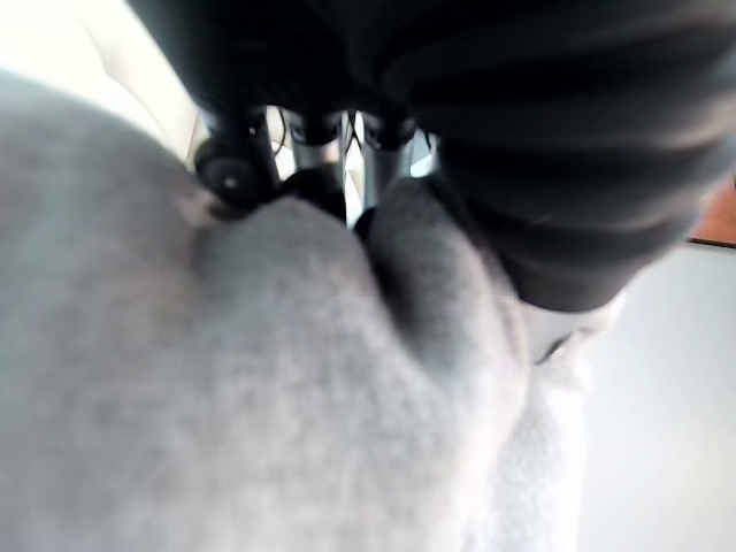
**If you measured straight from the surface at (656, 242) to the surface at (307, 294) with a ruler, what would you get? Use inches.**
Straight line: 2.5 inches.

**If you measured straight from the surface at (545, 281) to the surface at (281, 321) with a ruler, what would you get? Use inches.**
Straight line: 2.1 inches.

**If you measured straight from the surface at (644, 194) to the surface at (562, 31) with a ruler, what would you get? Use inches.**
Straight line: 1.1 inches.

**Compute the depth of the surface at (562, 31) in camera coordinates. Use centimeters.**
Maybe 3.7 centimeters.

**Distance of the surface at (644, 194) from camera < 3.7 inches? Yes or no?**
Yes

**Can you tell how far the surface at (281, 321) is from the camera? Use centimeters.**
Its depth is about 6.0 centimeters.

